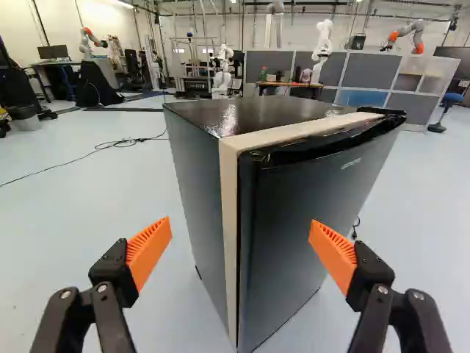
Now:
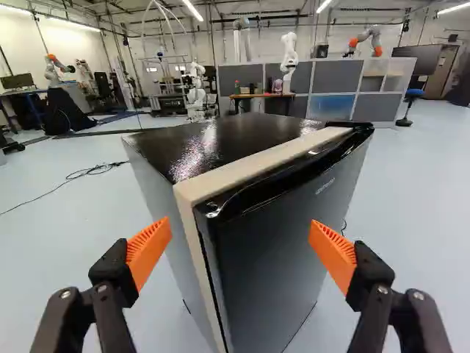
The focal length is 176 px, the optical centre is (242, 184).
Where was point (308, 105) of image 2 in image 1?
[336, 99]
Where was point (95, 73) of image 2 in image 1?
[125, 50]
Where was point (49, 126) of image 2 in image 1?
[80, 98]
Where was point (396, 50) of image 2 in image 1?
[440, 49]
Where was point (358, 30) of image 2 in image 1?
[399, 24]
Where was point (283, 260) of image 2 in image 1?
[301, 227]
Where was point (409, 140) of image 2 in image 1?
[439, 145]
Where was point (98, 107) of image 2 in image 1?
[125, 84]
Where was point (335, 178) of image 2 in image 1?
[361, 159]
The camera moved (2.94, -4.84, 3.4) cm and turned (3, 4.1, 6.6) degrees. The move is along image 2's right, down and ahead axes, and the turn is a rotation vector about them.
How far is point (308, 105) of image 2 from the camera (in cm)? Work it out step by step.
Match in image 1: (336, 99)
Lens distortion: small
With the camera's turn undone = (336, 99) rotated by (-3, -4.1, -6.6) degrees = (309, 104)
Shift in x = 309 - 308 = 1 px, too small to triangulate
Depth by eye ~ 345.6 cm
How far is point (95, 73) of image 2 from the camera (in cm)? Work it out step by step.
Match in image 1: (125, 50)
Lens distortion: small
With the camera's turn undone = (125, 50) rotated by (-3, -4.1, -6.6) degrees = (96, 72)
Shift in x = 96 - 95 = 1 px, too small to triangulate
Depth by eye ~ 610.3 cm
